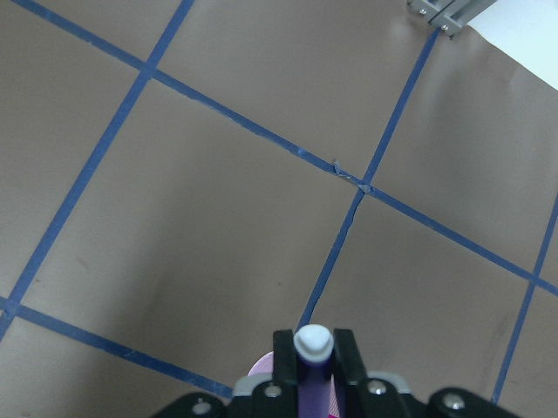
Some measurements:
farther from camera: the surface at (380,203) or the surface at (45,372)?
the surface at (380,203)

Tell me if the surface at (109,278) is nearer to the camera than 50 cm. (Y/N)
Y

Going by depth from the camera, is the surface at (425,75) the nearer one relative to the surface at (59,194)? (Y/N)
N

